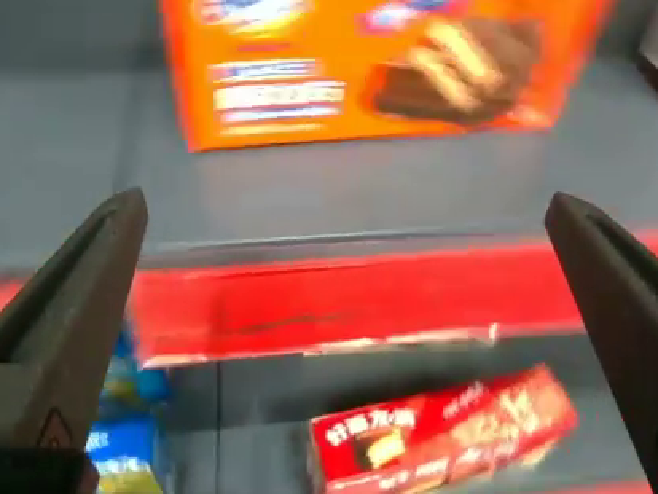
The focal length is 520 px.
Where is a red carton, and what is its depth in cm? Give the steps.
Location: (408, 445)
Endpoints: (312, 468), (572, 408)
Size in the image = √((572 - 312)² + (468 - 408)²) = 267 px
Physical size ≈ 23.4 cm
Depth = focal length × physical size / size in the image = 520 × 23.4 / 267 = 45.6 cm
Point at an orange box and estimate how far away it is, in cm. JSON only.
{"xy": [370, 37], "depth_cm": 21.9}
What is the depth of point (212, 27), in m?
0.206
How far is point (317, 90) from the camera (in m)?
0.232
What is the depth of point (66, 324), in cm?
8.2
